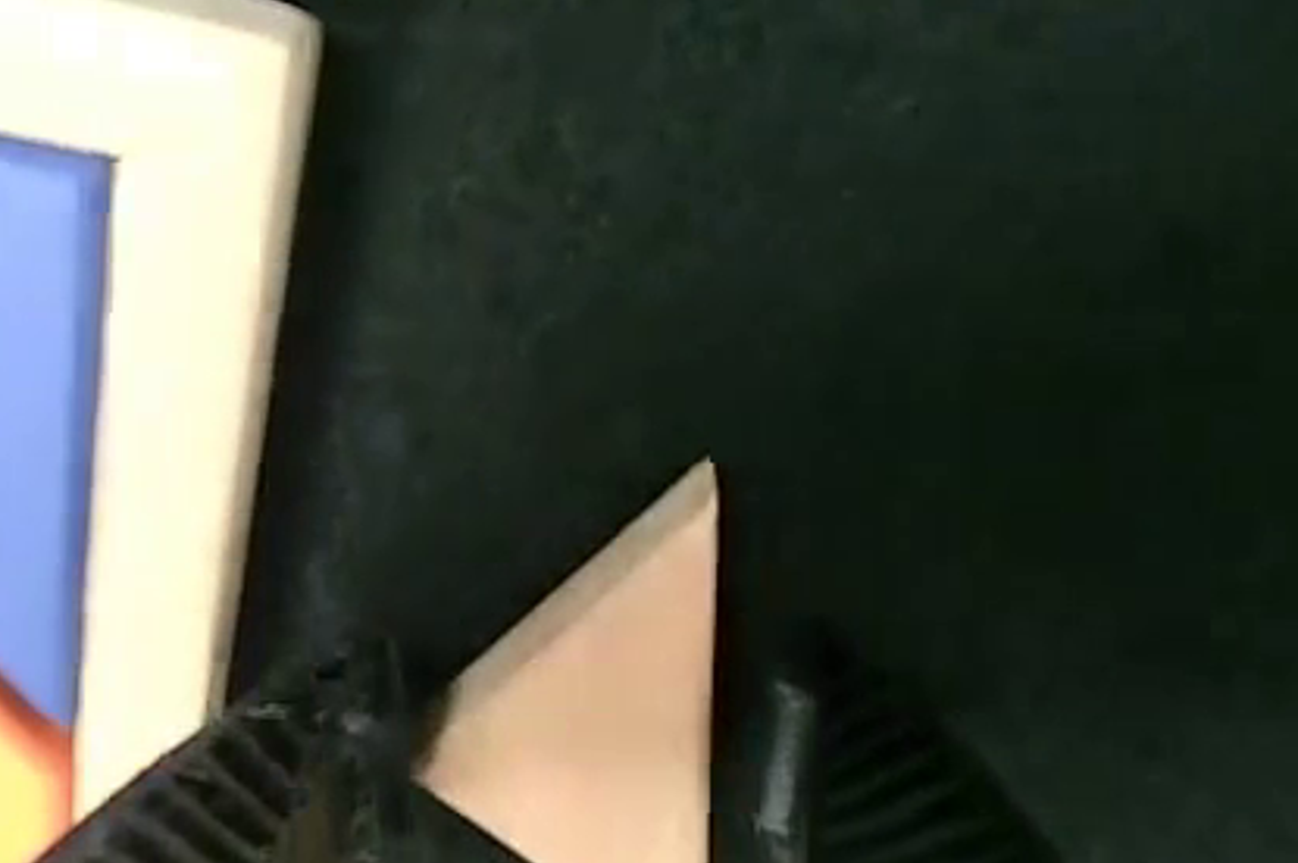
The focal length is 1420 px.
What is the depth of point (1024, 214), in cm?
9.1
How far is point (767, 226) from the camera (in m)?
0.09
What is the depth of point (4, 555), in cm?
10.2
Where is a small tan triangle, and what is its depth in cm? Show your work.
Location: (577, 745)
Edges: (450, 712), (707, 720)
Size in the image = √((707 − 450)² + (720 − 712)²) = 257 px
True size ≈ 2.0 cm
Distance from the camera = focal length × true size / size in the image = 1420 × 2.0 / 257 = 11.1 cm
